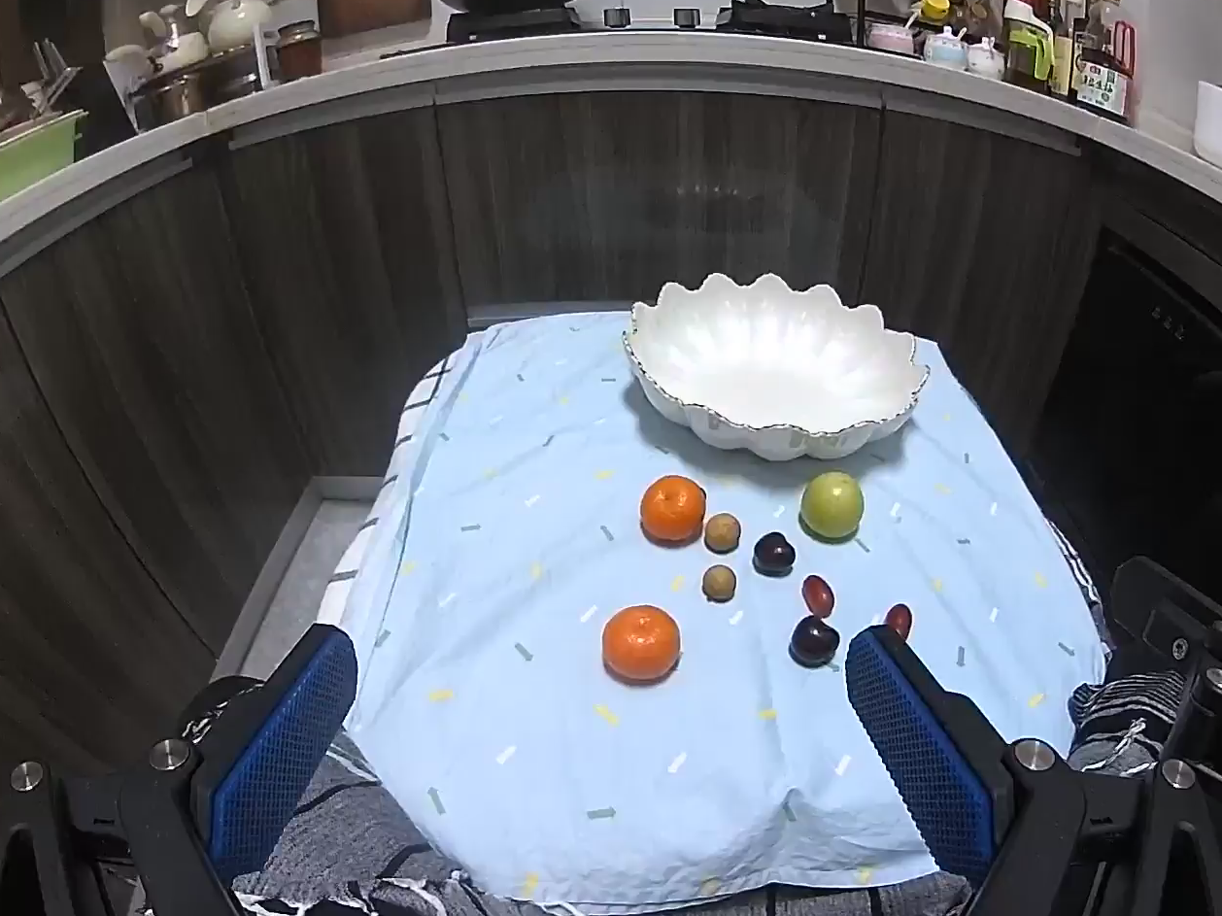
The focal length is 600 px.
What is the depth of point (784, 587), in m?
0.392
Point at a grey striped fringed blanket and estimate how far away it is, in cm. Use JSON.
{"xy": [376, 858], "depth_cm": 21.0}
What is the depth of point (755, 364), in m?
0.606
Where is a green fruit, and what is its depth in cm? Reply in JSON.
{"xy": [831, 505], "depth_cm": 40.7}
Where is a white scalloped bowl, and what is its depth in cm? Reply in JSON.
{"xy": [770, 373], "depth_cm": 59.5}
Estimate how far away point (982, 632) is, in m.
0.339
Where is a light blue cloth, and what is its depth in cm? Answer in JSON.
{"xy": [608, 731], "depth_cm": 31.5}
